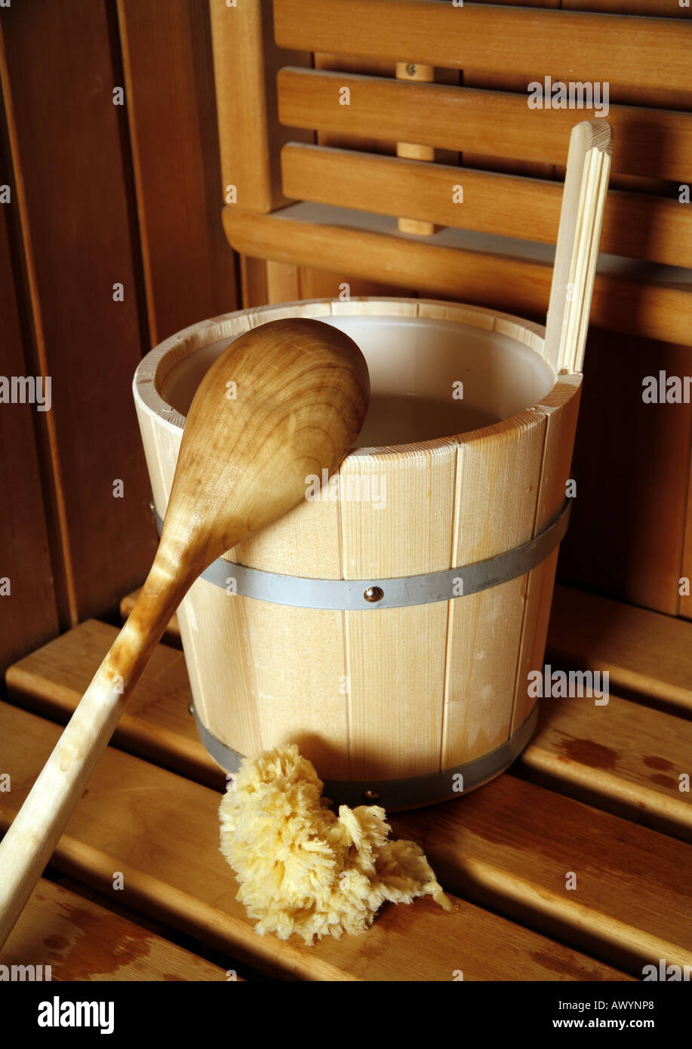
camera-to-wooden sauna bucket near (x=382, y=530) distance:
89.4 cm
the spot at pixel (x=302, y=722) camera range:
97.3 cm
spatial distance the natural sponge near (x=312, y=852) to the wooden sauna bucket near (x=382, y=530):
18.3 cm
